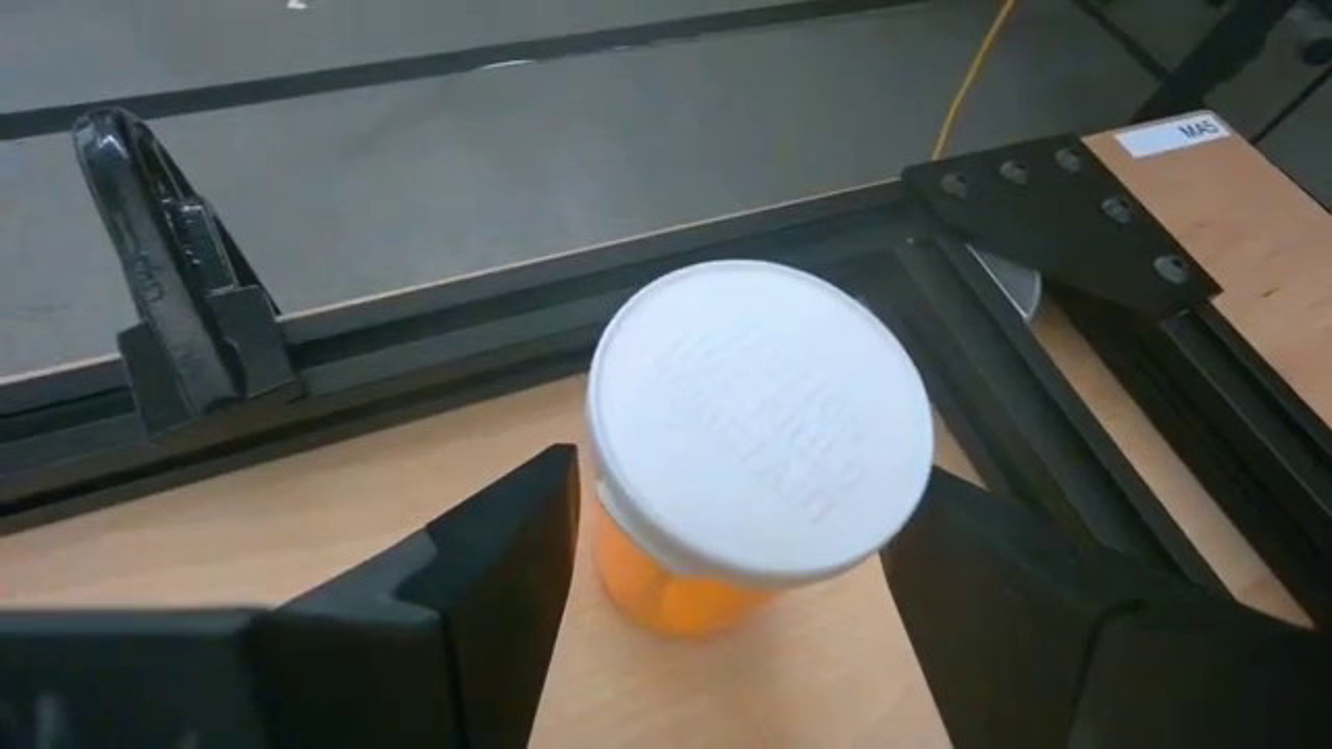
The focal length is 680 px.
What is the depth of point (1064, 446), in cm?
14.6
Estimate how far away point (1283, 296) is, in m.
0.209
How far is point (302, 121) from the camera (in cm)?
135.2
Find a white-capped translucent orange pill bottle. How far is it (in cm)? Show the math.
Position in the image: (756, 462)
Edge pixels: (588, 447), (932, 452)
Apparent size = sqrt((932 - 588)**2 + (452 - 447)**2) = 344 px
True size ~ 4.1 cm
Depth = focal length * true size / apparent size = 680 * 4.1 / 344 = 8.1 cm
